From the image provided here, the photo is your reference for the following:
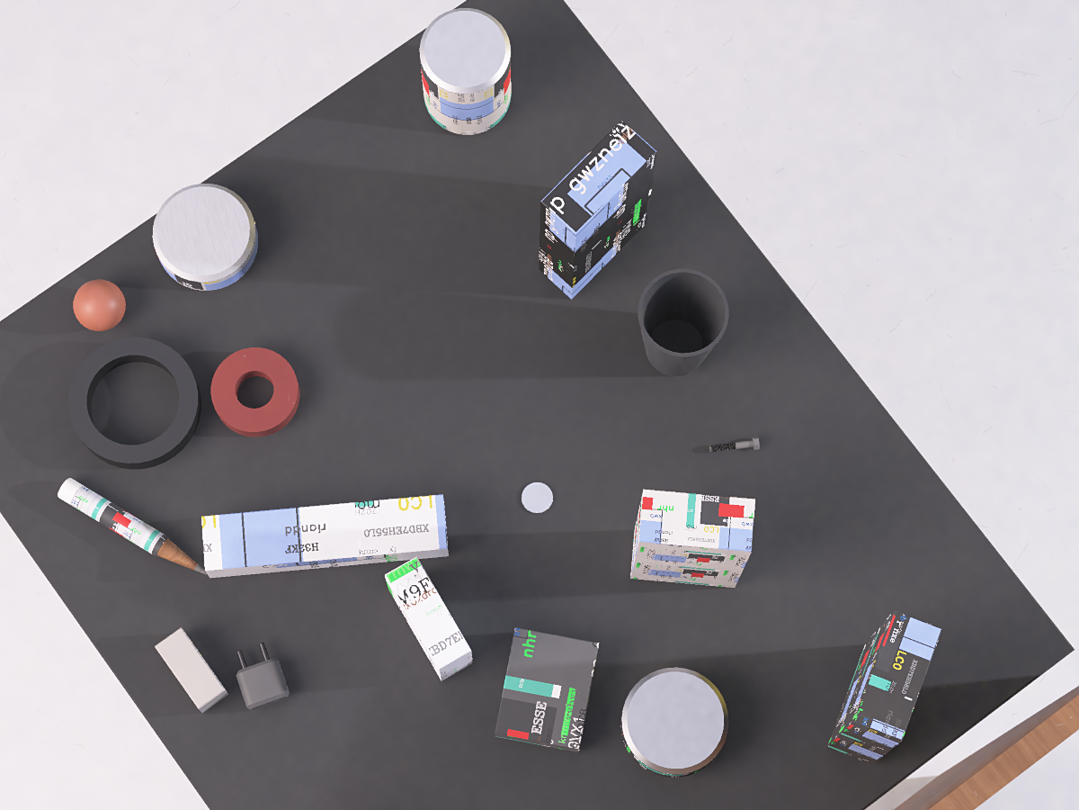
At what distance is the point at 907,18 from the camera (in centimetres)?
326.8

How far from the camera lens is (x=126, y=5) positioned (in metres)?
3.265

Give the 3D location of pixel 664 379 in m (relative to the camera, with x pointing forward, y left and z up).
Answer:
(2.239, -0.103, 0.021)

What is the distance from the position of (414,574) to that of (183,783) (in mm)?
1017

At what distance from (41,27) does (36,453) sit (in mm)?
1165

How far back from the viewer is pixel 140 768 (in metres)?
3.054

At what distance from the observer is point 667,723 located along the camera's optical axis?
2.138m

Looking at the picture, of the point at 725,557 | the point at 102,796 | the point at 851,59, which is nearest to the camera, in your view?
the point at 725,557

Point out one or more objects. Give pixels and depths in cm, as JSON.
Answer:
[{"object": "charger", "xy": [262, 681], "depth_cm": 216.0}]

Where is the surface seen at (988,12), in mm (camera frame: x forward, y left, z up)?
(3271, -545, 476)

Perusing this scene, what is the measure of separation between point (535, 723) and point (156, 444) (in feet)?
1.258

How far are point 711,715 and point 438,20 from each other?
23.74 inches

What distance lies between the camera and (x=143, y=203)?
10.524 ft

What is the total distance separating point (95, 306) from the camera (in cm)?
220.6

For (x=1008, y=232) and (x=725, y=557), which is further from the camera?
(x=1008, y=232)

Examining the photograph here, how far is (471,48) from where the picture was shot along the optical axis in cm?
218.8

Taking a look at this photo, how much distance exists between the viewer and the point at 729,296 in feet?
7.400

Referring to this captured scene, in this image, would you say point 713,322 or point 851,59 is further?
point 851,59
